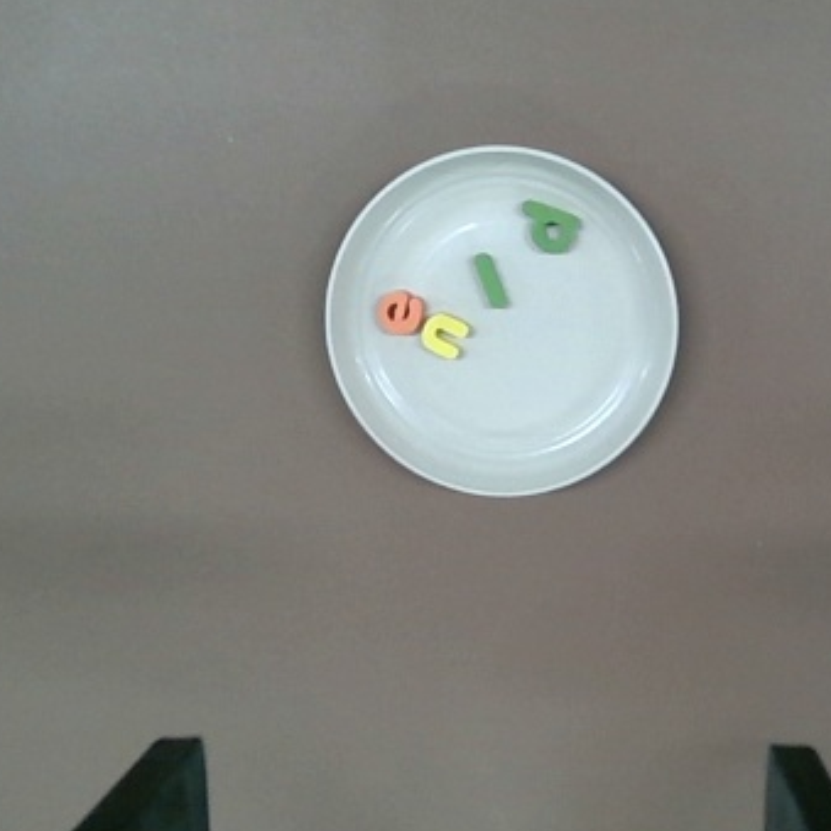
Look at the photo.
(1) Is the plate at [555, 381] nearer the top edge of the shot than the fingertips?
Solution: yes
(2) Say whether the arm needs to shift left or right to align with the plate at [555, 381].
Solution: right
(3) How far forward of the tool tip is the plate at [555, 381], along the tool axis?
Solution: 15.9 inches
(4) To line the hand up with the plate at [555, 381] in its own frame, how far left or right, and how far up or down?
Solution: 0.5 inches right / 1.4 inches up
